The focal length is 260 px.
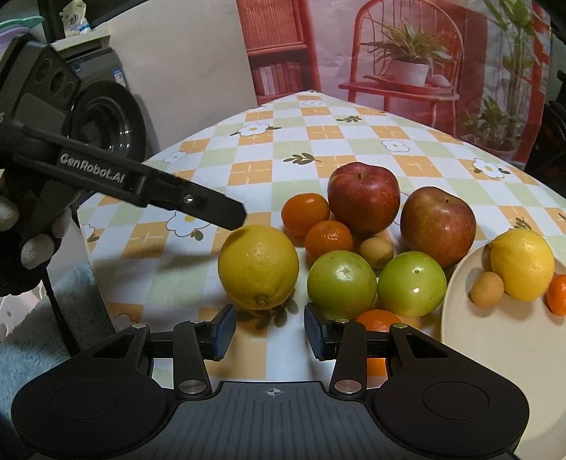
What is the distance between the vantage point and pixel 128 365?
0.198 ft

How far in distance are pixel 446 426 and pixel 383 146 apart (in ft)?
1.244

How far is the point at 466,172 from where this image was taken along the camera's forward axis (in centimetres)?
28.1

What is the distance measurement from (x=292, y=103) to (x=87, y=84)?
86.7 centimetres

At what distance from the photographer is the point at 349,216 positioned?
0.661 feet

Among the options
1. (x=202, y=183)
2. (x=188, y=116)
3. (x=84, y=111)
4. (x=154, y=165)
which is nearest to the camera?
(x=202, y=183)

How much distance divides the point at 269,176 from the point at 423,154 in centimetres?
22.8

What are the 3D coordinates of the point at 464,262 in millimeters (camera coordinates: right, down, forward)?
(146, 12, 160)

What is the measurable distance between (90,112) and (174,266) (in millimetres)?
1052

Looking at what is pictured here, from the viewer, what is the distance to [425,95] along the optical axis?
2.260 ft

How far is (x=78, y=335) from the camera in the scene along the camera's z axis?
8.20 inches

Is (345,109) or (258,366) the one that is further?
(345,109)

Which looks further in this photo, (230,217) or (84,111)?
(84,111)

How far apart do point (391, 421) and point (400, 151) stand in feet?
1.220

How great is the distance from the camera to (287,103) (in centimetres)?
52.1

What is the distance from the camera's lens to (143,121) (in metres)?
1.051

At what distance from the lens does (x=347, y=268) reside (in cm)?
16.1

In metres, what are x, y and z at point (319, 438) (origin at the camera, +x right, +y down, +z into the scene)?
(0.009, 0.037, 0.040)

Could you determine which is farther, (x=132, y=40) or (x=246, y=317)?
(x=132, y=40)

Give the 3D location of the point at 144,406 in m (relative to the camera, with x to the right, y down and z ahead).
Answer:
(-0.029, 0.036, 0.047)

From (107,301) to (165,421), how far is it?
0.732 ft

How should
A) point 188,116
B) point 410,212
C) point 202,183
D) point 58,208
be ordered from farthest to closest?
point 188,116
point 202,183
point 410,212
point 58,208

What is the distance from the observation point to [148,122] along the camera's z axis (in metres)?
1.136
